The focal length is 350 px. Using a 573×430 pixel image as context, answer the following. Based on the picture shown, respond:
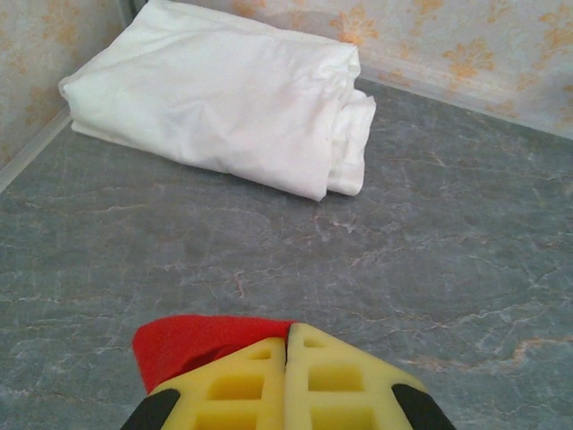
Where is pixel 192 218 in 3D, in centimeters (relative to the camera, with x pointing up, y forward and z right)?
(-0.2, 30.7, -7.8)

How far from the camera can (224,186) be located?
1.074 ft

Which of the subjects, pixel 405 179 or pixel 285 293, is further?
pixel 405 179

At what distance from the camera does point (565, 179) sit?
37.4 centimetres

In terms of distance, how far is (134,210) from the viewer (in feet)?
1.003

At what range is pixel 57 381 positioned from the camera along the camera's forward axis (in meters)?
0.232

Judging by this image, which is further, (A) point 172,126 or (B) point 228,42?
(B) point 228,42

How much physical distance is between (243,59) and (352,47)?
0.118 m

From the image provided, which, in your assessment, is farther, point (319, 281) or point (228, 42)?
point (228, 42)

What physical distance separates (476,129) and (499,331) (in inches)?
9.26

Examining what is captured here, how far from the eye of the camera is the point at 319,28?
43.5 cm

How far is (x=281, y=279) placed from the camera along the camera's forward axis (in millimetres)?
284

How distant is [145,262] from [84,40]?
312 mm

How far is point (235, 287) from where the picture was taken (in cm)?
27.8

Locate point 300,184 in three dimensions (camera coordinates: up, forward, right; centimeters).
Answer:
(2.8, 31.0, 1.6)

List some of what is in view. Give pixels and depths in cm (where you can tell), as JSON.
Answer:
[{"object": "folded cream-white t-shirt", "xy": [224, 98], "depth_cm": 34.0}, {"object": "red cloth", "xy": [179, 345]}]

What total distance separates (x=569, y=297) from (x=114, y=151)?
0.432 m

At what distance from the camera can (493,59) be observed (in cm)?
40.2
